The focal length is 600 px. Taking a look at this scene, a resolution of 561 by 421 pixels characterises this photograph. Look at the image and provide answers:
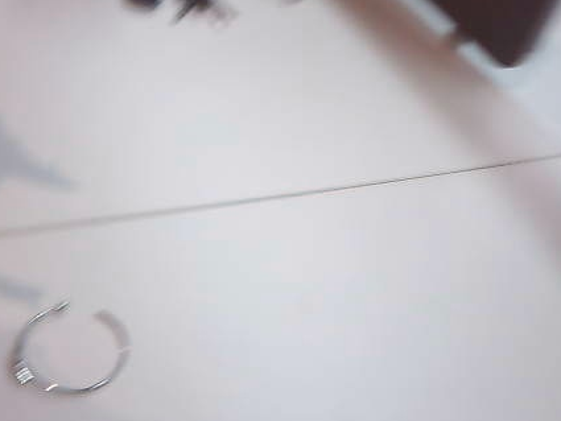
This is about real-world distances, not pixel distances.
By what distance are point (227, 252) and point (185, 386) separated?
0.105 metres

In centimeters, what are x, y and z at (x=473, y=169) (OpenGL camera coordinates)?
(17.9, 3.8, -55.1)

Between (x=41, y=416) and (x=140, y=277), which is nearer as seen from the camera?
(x=41, y=416)

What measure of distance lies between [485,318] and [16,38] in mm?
438

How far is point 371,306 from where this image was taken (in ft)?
1.325

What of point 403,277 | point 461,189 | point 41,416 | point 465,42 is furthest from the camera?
point 465,42

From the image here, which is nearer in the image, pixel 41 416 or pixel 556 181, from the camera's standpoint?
pixel 41 416

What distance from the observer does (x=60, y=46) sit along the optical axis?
52.9 centimetres

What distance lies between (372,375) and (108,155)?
0.246 m

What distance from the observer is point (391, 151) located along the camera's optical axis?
0.541 meters

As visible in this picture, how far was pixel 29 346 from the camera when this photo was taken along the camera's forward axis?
326mm

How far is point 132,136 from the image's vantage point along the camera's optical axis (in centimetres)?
47.0

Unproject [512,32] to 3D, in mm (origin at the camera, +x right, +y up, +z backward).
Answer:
(243, 186, -628)

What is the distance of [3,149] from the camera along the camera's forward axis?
1.400 ft

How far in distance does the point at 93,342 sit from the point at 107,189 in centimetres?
12.4

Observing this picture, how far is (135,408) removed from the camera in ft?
1.033

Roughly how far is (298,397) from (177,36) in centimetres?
38.3

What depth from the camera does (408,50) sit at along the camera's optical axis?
687 millimetres

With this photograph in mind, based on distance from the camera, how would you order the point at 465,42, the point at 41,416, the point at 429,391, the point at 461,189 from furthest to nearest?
the point at 465,42, the point at 461,189, the point at 429,391, the point at 41,416

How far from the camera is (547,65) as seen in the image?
0.753 metres

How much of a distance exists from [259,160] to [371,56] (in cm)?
24.3

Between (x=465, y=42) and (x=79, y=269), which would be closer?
(x=79, y=269)

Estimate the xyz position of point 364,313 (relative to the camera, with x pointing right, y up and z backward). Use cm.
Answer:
(5.7, -6.9, -39.8)
